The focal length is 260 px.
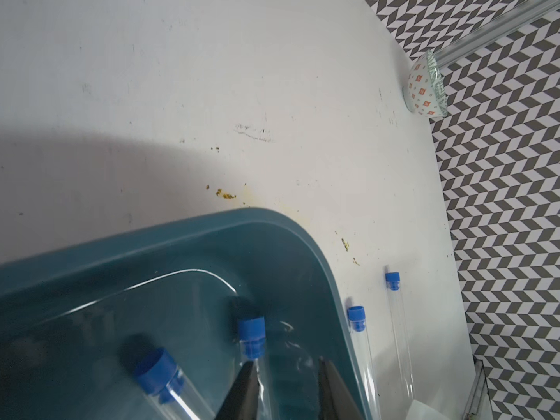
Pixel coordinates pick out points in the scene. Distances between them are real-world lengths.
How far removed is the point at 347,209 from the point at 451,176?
53.2cm

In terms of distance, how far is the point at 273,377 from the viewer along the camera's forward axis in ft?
0.56

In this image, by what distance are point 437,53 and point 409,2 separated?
0.22 metres

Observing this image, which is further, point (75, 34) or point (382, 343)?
point (382, 343)

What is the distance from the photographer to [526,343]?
1.934 ft

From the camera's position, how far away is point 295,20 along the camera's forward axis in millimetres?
285

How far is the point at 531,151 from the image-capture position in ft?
1.93

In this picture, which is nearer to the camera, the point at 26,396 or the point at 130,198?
the point at 26,396

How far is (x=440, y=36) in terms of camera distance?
0.60 m

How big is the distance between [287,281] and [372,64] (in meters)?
0.42

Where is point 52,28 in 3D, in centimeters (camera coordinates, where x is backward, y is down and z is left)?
(-11.9, -7.9, 10.6)

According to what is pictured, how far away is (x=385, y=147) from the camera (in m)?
0.42

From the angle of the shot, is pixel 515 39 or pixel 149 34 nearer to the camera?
pixel 149 34

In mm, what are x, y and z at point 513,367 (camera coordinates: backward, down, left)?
(-602, 334, -529)

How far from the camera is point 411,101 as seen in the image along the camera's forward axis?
1.771 feet

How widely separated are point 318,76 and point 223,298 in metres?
0.25

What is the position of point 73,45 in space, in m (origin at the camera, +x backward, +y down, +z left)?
(-0.124, -0.074, 0.100)

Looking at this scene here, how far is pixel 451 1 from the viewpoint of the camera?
0.52 meters

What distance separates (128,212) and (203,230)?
6.4 cm

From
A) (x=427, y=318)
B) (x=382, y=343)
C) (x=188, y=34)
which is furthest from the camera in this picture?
(x=427, y=318)

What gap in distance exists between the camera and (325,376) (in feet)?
0.27

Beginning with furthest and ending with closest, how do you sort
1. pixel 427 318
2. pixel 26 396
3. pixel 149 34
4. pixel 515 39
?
pixel 515 39, pixel 427 318, pixel 149 34, pixel 26 396

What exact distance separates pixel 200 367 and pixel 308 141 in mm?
202
